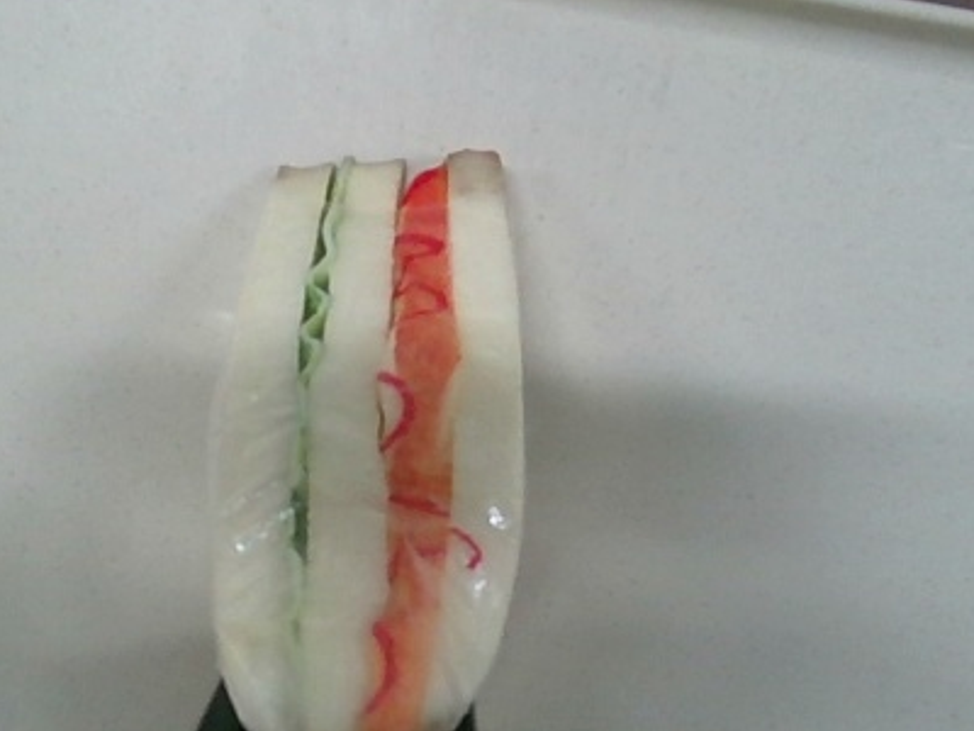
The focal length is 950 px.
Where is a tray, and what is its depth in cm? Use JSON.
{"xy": [851, 430], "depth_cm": 21.1}
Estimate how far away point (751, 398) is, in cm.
20.9
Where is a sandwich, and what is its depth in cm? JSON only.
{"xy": [371, 549], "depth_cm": 13.7}
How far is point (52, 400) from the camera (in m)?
0.205
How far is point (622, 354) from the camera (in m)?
0.206
